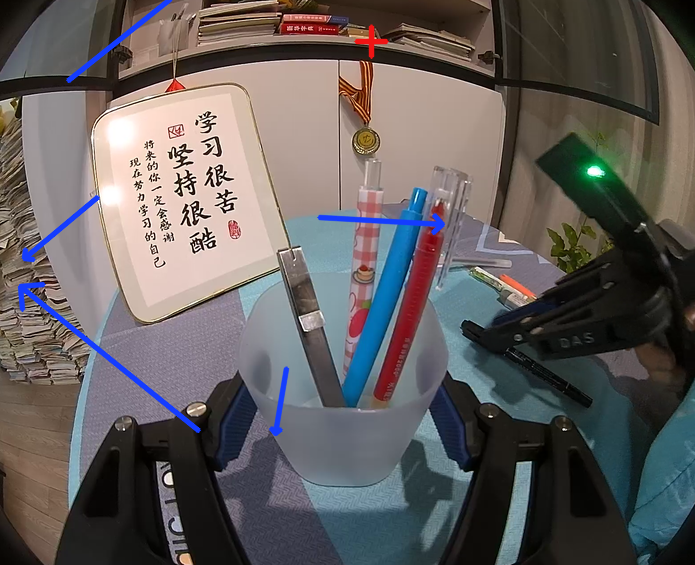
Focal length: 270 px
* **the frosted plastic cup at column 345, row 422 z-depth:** 7 centimeters
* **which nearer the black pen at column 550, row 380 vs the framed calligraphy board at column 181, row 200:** the black pen
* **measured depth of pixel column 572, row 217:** 57 centimeters
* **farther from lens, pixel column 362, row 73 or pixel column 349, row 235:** pixel column 362, row 73
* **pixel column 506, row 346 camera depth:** 18 centimeters
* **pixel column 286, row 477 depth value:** 12 centimeters
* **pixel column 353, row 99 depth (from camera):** 49 centimeters
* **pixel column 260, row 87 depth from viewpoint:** 43 centimeters
